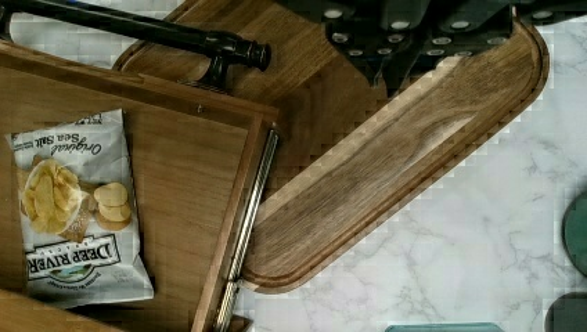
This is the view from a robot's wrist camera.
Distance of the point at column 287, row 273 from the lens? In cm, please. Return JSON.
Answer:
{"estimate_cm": 42.5}
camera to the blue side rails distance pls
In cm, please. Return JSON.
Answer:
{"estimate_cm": null}
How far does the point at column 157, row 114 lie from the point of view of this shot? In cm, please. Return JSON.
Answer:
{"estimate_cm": 43.7}
